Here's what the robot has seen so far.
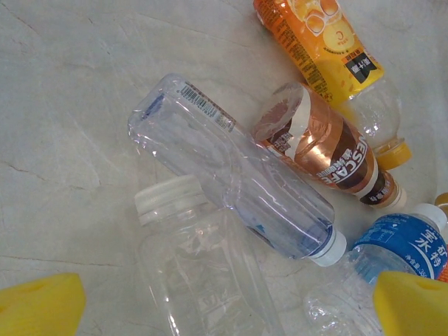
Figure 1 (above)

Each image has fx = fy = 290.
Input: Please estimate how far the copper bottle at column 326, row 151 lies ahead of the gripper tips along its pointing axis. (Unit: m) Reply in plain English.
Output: Roughly 0.135 m.
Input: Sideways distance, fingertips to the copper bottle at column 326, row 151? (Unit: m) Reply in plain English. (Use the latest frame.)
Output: Something like 0.075 m right.
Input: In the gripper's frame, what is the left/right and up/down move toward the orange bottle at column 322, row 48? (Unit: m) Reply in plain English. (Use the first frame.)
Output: Just 0.082 m right and 0.064 m up.
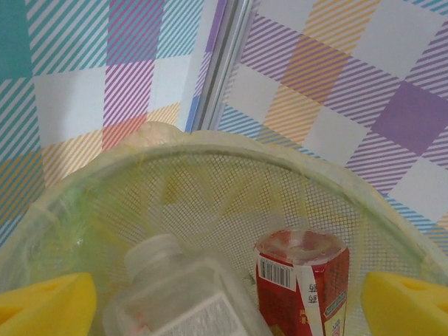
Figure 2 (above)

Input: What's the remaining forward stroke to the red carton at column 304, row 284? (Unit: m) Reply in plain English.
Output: That'd be 0.082 m.
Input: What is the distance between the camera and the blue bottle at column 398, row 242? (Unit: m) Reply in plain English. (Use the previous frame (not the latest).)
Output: Approximately 0.225 m.
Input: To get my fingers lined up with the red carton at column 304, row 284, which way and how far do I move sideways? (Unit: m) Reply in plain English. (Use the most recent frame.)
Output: Probably 0.055 m right.
